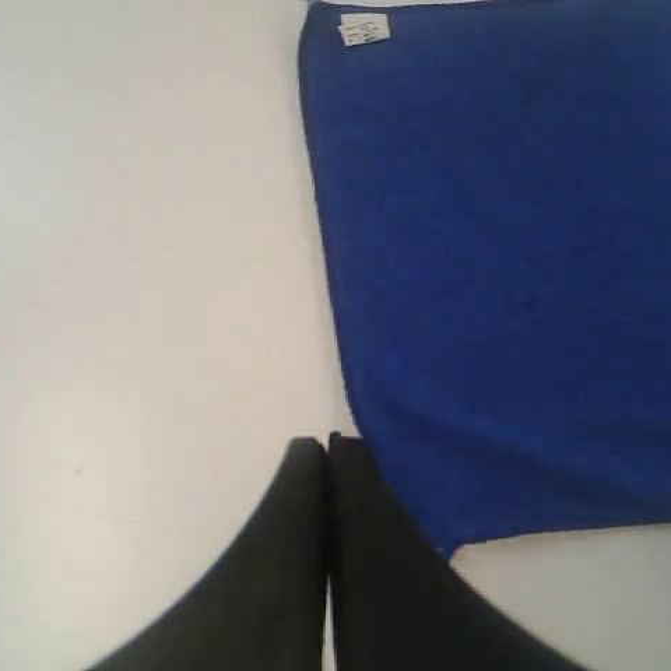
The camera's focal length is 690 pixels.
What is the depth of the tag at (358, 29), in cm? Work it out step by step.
Actual size: about 2.8 cm
Edges: (338, 31), (389, 26)
Size in pixels = sqrt((389 - 338)^2 + (31 - 26)^2) = 51 px
Depth = focal length * actual size / size in pixels = 690 * 2.8 / 51 = 37.9 cm
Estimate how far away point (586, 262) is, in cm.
34.3
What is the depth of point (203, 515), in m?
0.316
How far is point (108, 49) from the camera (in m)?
0.405
